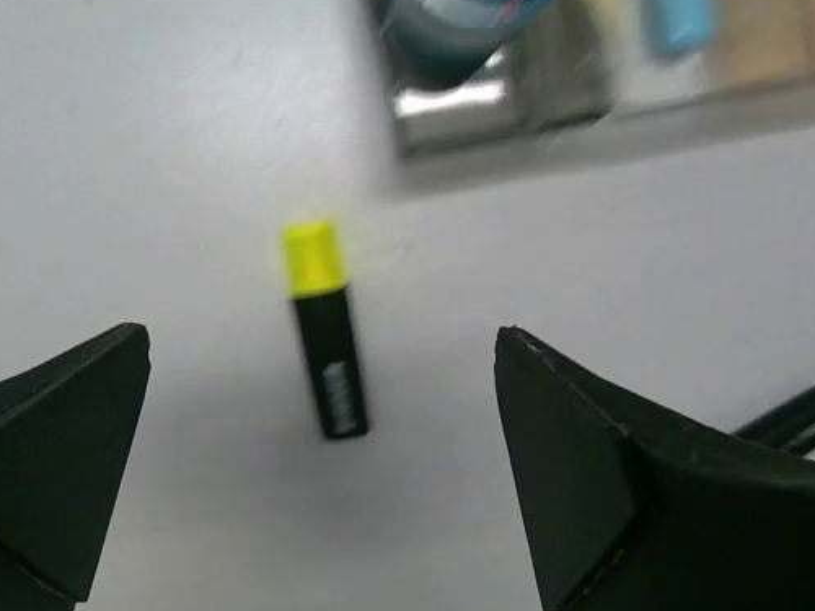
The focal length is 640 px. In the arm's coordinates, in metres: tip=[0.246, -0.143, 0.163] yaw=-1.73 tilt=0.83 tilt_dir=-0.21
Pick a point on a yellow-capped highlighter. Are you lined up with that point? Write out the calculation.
Yellow-capped highlighter: at (326, 352)
Where the gripper would land if lowered vertically: (318, 288)
Error right in the picture ≈ 0.004 m
Error up in the picture ≈ -0.029 m
Picture right, in the arm's axes = (cos(yaw), sin(yaw)) = (cos(-1.73), sin(-1.73)) = (-0.159, -0.987)
Picture up, in the arm's axes = (-sin(yaw), cos(yaw)) = (0.987, -0.159)
Move = error right × picture right + error up × picture up = 0.004 × (-0.159, -0.987) + (-0.029) × (0.987, -0.159) = (-0.029, 0.001) m
Target = tip + move = (0.246, -0.143) + (-0.029, 0.001) = (0.217, -0.142) m
Length of the move = √((-0.029)² + 0.001²) = 0.029 m
Lined up (within 0.02 m)? 0.029 ≥ 0.02, so no
